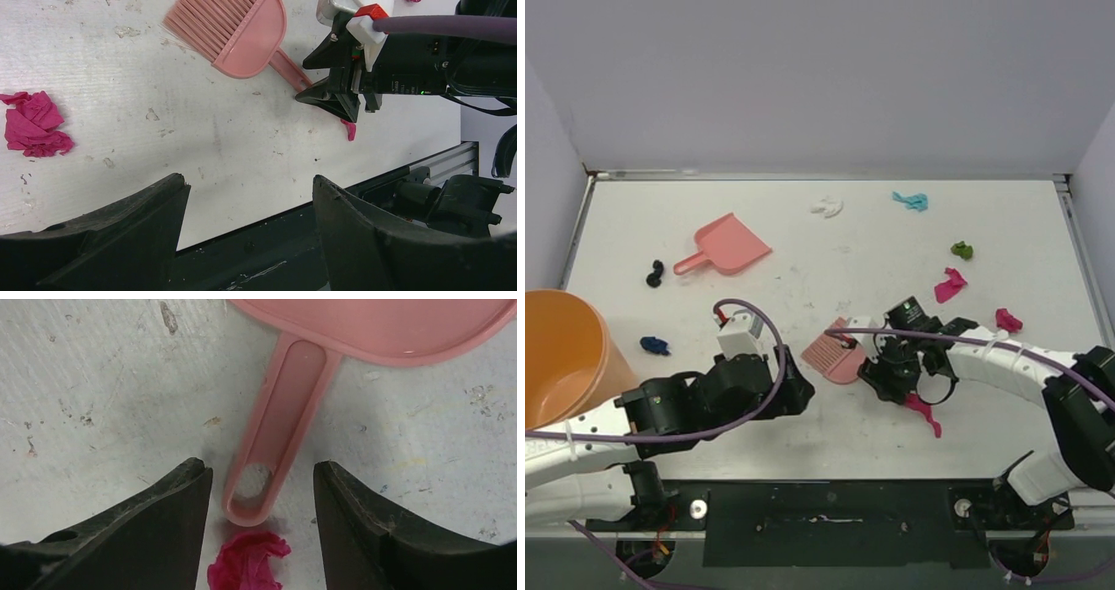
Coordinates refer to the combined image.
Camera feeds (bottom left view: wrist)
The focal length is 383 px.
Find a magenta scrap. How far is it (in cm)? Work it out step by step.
Pixel: (245, 581)
Edges: (207, 578), (282, 587)
Size in the image = sqrt((282 - 207)^2 + (587 - 578)^2) = 76 px
Physical size: about 3.2 cm
Depth = focal length * physical size / size in the image = 383 * 3.2 / 76 = 16.1 cm
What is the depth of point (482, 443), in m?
0.149
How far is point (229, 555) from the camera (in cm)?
16.1
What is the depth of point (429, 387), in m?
0.142
